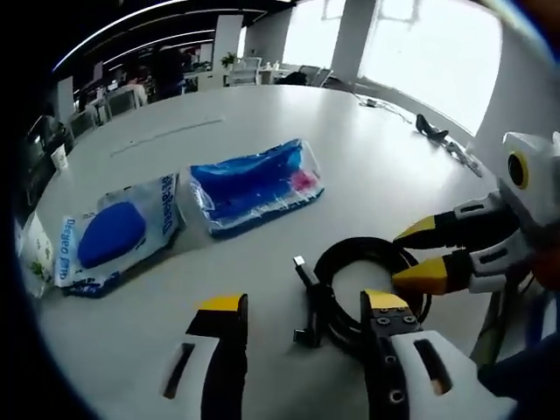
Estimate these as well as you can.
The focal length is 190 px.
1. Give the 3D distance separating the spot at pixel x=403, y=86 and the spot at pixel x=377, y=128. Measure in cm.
194.9 cm
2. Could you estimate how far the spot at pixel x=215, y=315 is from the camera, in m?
0.080 m
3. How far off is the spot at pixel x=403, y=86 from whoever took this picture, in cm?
153.5 cm
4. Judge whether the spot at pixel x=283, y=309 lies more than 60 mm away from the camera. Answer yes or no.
Yes
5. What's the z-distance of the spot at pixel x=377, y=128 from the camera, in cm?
47.9 cm
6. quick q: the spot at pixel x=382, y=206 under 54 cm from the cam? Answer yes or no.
Yes
